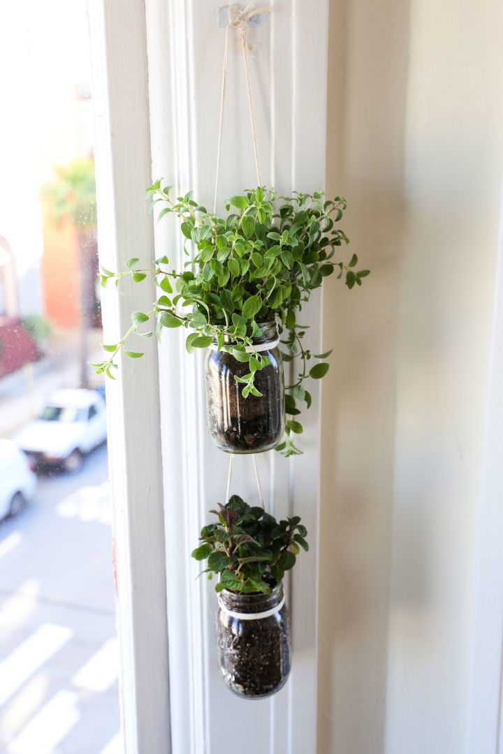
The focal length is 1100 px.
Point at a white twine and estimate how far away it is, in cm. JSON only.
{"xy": [260, 347], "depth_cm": 110.5}
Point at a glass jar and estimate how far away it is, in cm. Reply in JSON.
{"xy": [250, 409], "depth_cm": 110.4}
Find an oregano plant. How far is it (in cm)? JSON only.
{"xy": [244, 281], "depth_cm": 108.8}
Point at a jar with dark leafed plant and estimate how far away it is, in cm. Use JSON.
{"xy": [254, 642], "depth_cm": 119.1}
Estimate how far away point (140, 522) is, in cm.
130.8
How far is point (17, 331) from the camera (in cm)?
130.1
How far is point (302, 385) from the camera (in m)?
1.220
